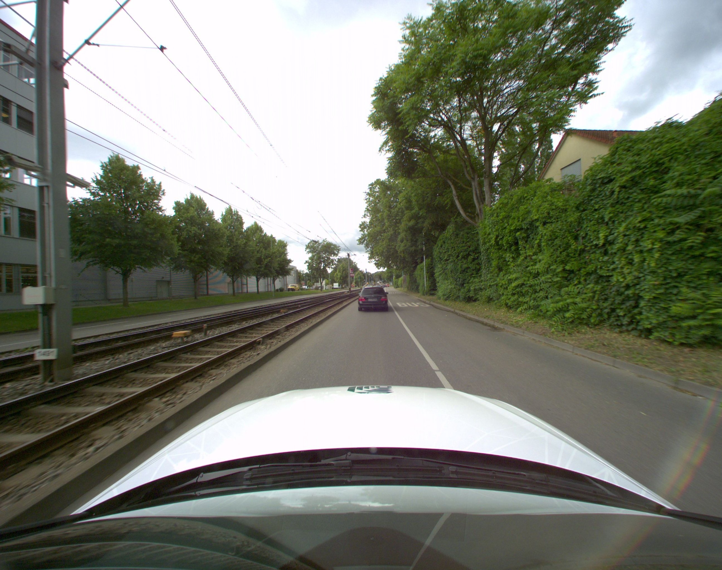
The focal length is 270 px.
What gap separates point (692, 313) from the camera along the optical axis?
4.74 meters

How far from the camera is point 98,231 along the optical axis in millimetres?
20416

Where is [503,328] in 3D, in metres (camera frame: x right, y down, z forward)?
(4.62, 1.52, 9.11)

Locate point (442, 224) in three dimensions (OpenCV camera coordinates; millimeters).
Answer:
(6703, -5131, 23804)

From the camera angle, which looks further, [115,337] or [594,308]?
[115,337]

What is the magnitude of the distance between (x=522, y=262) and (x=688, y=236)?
459cm

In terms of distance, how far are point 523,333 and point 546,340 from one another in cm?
102

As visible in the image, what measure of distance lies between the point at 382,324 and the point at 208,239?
3116 centimetres

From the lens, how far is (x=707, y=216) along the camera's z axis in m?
4.47

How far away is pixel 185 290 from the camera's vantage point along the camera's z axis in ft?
133

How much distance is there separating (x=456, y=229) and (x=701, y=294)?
13.5 metres

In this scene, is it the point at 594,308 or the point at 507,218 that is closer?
the point at 594,308

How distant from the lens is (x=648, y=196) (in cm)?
510

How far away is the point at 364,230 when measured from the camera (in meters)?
46.0

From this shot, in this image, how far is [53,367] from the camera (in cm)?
532

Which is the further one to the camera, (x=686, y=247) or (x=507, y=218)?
(x=507, y=218)

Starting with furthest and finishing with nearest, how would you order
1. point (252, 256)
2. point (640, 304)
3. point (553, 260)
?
point (252, 256) > point (553, 260) > point (640, 304)

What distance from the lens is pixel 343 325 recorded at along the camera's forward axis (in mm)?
10258

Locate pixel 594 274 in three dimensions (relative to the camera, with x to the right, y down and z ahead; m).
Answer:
(5.59, -0.23, 6.63)

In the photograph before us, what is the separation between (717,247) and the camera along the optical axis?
4586 mm

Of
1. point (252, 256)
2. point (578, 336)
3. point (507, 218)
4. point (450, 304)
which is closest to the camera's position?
point (578, 336)

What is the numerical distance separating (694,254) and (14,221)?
37949 millimetres

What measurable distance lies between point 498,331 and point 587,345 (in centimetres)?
283
